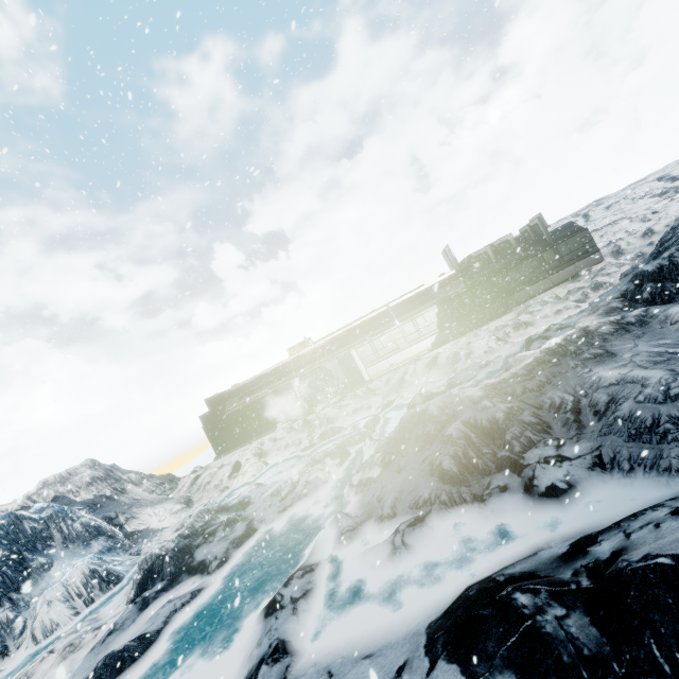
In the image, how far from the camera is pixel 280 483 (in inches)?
635

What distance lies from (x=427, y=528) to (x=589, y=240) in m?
24.5

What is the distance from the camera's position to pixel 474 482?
7.89 meters

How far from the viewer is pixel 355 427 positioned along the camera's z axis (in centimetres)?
1972

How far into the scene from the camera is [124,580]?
14.1 m

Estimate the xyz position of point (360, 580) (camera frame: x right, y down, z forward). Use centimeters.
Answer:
(44, 515, 724)

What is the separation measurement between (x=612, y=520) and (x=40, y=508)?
89.2 ft

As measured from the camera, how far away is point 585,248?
23.3 metres

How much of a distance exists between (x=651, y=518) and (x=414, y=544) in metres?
4.36

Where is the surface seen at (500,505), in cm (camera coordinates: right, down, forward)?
(335, 346, 707)

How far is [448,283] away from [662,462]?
22.1m

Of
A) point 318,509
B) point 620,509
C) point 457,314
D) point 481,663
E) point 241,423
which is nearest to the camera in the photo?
point 481,663

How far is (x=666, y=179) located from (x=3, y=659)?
62984mm

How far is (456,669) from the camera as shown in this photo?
4.05m

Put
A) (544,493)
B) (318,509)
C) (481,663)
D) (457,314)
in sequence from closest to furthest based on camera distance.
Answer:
(481,663)
(544,493)
(318,509)
(457,314)

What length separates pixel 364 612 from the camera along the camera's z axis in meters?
6.43

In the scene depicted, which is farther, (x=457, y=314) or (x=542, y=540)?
(x=457, y=314)

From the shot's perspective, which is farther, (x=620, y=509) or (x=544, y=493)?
(x=544, y=493)

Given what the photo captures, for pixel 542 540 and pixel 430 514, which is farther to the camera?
pixel 430 514

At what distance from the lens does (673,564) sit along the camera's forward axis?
3.41 meters

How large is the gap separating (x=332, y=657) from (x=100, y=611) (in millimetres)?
11699

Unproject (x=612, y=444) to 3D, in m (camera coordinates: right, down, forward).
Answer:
(5.42, 2.07, 6.73)

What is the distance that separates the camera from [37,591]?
49.0 feet
